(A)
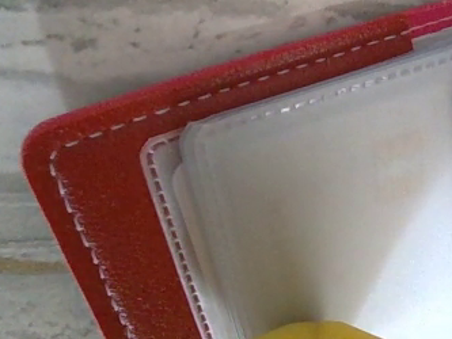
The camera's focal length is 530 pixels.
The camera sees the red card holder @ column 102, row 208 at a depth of 0.080 metres.
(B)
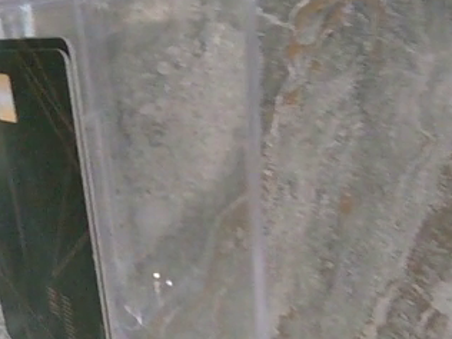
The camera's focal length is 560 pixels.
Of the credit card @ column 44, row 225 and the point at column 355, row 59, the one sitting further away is the point at column 355, row 59.
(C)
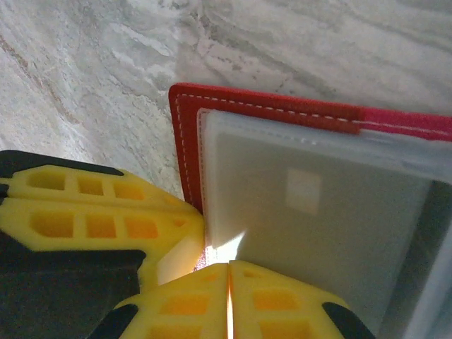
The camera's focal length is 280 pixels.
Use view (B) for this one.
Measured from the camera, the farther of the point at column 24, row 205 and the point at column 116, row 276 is the point at column 116, row 276.
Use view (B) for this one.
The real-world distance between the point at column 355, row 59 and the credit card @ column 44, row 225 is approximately 0.122 metres.
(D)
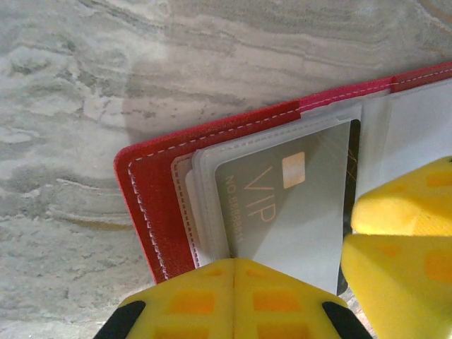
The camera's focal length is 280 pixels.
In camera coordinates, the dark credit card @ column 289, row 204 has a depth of 0.097 metres.
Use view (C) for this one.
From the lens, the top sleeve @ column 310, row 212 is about 0.070 metres away.
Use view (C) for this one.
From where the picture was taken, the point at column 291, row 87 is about 0.071 metres away.
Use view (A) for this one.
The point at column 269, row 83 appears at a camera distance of 0.079 metres.
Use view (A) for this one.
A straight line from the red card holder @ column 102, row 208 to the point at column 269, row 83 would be 0.030 metres long.
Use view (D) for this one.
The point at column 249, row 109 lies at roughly 0.086 metres from the camera.
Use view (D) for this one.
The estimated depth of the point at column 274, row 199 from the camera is 0.093 metres.
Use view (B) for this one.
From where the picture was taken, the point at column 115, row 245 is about 0.178 metres away.
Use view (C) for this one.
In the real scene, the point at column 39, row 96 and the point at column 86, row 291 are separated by 0.153 metres, point to point.
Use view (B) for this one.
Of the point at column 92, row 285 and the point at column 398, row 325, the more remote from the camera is the point at column 398, row 325.
